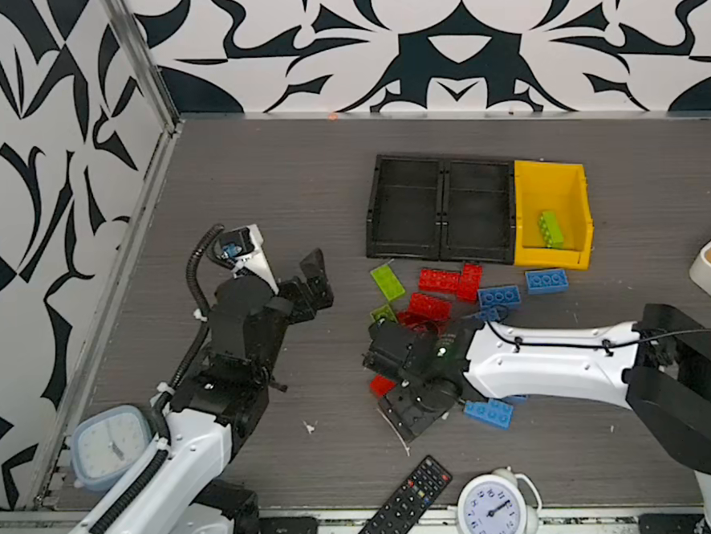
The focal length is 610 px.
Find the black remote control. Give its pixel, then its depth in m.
(398, 519), 0.766 m
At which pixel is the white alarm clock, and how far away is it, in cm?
(497, 512), 75.7 cm
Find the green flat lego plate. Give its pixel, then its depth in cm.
(383, 276), 99.6 cm
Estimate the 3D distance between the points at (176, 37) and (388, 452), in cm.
82.0
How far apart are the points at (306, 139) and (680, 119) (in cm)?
78.2
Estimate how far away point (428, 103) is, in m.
1.275
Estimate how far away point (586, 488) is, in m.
0.809
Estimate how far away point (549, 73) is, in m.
1.227
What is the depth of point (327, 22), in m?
1.117
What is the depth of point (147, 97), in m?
1.203
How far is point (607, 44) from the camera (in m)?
1.171
